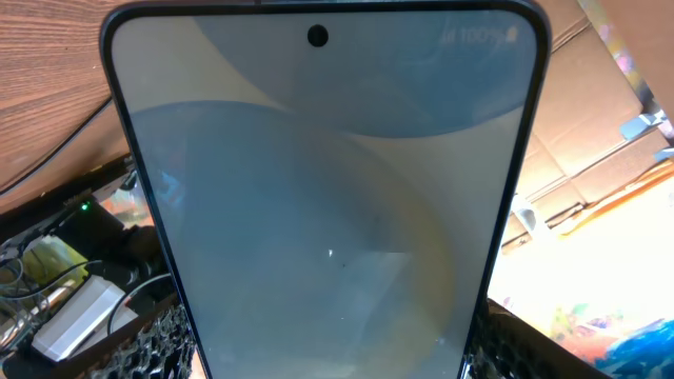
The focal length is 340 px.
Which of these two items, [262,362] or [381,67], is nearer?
[381,67]

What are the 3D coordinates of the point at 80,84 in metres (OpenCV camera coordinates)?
(-0.224, -0.092, 0.294)

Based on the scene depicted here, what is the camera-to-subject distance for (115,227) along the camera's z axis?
1.465 ft

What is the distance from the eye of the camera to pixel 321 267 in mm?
81

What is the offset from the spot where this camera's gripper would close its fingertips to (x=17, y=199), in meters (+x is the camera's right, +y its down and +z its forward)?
(-0.346, -0.023, 0.271)

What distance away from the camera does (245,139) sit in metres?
0.07

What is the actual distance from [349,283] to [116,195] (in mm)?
515

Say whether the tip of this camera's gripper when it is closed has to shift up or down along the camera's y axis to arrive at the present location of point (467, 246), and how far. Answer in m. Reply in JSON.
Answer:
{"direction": "up", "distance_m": 0.021}

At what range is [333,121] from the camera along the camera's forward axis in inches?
2.56

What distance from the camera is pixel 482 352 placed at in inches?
3.38

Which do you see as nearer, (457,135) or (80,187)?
(457,135)

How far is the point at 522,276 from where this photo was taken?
1051 mm

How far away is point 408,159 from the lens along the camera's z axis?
0.224 ft

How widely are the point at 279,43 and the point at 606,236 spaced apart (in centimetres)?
118.6

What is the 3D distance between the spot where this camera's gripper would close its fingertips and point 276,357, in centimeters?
2.1

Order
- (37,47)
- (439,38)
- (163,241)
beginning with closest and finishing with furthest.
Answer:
(439,38) < (163,241) < (37,47)

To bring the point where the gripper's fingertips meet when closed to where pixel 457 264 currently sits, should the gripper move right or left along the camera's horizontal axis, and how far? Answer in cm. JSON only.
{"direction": "right", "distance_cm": 2.9}

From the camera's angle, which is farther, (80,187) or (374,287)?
(80,187)

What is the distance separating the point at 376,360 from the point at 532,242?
1065 millimetres

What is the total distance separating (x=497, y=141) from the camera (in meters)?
0.07

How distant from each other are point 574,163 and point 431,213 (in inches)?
39.64

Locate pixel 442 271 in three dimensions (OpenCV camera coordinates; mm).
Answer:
(25, 19, 81)

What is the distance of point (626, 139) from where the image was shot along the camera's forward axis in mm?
839

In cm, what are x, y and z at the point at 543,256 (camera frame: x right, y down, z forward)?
(61.1, 19.7, 100.9)

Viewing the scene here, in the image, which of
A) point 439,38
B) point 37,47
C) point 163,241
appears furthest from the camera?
point 37,47

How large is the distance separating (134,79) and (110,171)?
1.689ft
